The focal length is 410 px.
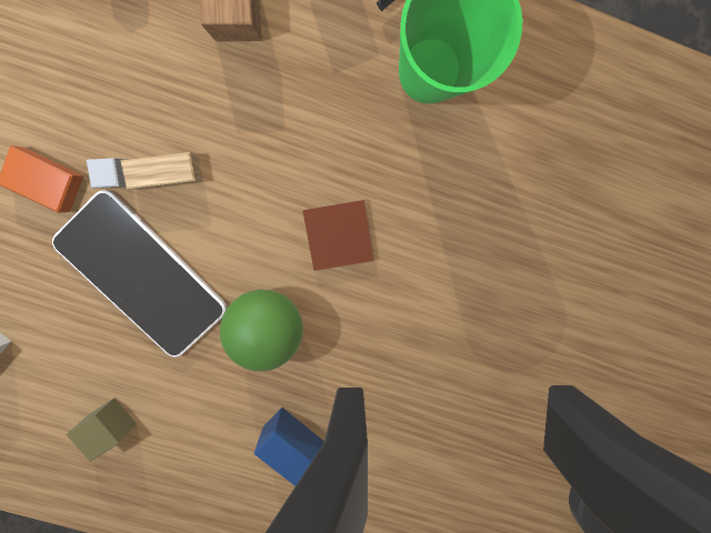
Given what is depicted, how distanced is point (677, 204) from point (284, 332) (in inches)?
14.03

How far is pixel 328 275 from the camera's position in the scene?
14.49 inches

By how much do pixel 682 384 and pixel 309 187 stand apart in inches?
15.73

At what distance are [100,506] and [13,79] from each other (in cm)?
39.3

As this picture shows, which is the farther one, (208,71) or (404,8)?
(208,71)

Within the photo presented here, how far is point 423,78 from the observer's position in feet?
0.82

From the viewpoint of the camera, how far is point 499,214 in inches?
14.24

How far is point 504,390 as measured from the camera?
393mm

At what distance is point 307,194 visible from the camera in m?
0.35

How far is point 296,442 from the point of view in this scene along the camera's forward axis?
360 millimetres

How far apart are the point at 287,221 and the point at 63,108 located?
0.20 m

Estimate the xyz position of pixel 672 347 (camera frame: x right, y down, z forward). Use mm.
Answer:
(299, 76, 389)

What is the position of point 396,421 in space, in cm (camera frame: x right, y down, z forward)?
(3.9, 14.8, 39.6)

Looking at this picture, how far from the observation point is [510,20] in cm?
25.4

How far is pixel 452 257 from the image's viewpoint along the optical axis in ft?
1.21

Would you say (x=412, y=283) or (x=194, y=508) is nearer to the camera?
(x=412, y=283)

